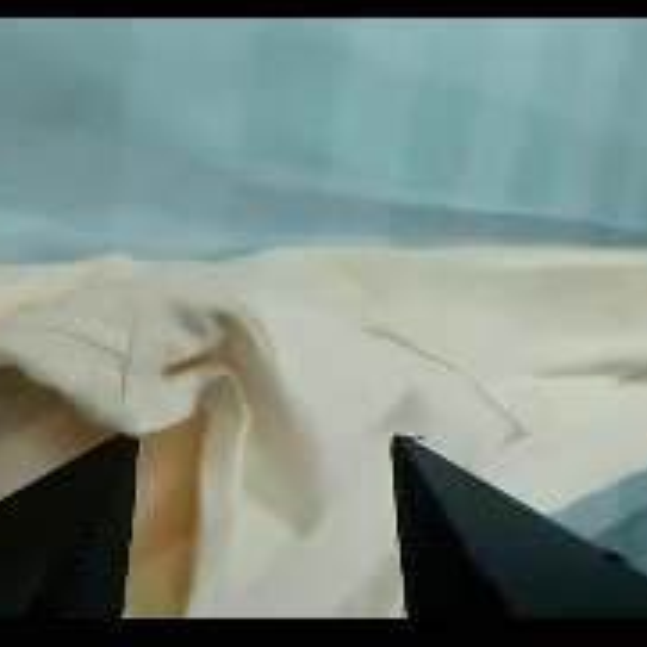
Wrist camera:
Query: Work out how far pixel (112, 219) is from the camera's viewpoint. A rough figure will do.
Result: 21 centimeters
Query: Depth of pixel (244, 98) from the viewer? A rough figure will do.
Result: 23 centimeters
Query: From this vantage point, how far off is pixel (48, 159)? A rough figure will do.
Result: 19 centimeters
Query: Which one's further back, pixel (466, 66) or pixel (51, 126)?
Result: Pixel (466, 66)
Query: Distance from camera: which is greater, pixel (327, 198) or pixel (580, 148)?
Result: Pixel (580, 148)
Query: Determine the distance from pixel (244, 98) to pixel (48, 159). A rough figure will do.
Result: 6 centimeters
